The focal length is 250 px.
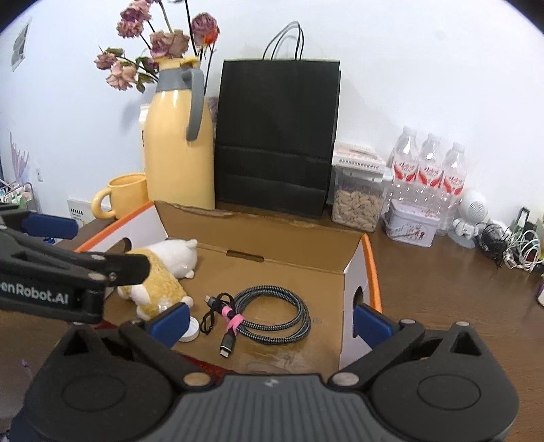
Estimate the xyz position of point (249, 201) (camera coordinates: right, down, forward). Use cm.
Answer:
(-5.1, -9.8, 55.4)

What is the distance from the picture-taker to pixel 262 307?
0.290 m

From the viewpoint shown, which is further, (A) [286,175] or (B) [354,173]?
(A) [286,175]

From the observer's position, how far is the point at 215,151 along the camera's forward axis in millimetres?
527

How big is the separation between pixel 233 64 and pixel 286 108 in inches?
6.25

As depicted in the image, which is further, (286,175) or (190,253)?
(286,175)

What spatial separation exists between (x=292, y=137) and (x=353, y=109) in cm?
17.6

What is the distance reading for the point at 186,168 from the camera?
418mm

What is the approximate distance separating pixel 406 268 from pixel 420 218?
0.122 meters

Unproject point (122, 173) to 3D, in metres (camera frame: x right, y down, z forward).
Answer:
(-0.546, -0.264, 0.779)

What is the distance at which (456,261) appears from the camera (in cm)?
41.7

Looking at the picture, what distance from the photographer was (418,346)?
2.94 inches

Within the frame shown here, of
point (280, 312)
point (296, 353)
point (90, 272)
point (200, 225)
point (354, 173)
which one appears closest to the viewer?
point (90, 272)

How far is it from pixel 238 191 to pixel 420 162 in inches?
16.33

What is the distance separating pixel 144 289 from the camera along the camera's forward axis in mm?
225

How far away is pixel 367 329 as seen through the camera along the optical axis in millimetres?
109

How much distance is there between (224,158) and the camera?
0.529m

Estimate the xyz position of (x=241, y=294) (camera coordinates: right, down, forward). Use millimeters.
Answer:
(-36, 57, 288)

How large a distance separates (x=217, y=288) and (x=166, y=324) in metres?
0.220

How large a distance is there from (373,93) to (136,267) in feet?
1.875

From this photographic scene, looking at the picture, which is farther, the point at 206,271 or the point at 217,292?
the point at 206,271

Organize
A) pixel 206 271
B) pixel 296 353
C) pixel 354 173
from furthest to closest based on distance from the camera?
pixel 354 173 → pixel 206 271 → pixel 296 353

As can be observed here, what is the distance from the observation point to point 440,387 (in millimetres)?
45
